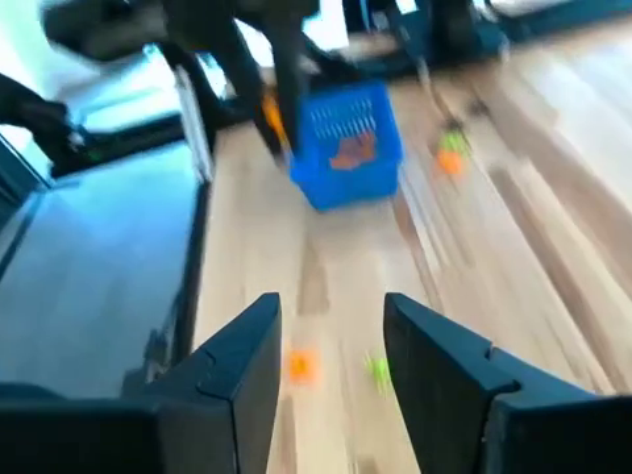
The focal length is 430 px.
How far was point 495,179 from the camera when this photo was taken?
440mm

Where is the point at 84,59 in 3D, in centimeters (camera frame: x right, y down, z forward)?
(-11.2, -8.6, 20.1)

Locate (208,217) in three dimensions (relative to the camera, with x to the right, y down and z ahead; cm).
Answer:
(-13.0, -2.3, 51.2)

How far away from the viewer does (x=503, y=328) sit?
1.098ft

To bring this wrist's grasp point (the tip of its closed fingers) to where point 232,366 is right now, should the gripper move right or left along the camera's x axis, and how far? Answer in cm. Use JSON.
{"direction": "left", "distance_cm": 1.9}

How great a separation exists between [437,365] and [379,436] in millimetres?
257

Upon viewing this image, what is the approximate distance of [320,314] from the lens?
0.383m

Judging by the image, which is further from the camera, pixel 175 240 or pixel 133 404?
pixel 175 240

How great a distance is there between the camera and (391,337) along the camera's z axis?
9.9 centimetres

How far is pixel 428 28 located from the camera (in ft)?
1.995

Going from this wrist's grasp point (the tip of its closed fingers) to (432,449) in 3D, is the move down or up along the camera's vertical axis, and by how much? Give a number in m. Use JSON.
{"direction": "down", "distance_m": 0.021}

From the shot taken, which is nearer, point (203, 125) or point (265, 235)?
point (265, 235)

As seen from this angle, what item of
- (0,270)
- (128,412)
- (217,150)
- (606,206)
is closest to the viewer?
(128,412)

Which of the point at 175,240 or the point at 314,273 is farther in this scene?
the point at 175,240

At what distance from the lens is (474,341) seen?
80mm

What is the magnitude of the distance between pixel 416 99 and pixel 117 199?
1911 mm

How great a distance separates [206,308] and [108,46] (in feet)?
0.889

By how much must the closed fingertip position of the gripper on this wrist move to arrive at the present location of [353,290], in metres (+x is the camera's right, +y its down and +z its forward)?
(0.028, 0.030, 0.283)

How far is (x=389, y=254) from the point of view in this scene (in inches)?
16.14

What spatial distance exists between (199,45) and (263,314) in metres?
0.150

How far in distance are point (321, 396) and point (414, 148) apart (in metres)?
0.307

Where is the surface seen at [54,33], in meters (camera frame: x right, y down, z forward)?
(-0.117, -0.091, 0.184)

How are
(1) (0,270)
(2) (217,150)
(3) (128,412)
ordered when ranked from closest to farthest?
(3) (128,412) → (2) (217,150) → (1) (0,270)

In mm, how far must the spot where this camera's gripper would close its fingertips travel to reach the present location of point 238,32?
150

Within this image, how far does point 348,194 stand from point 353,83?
0.245m

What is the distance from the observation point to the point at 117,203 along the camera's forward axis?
2.092 meters

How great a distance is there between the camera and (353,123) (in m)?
0.536
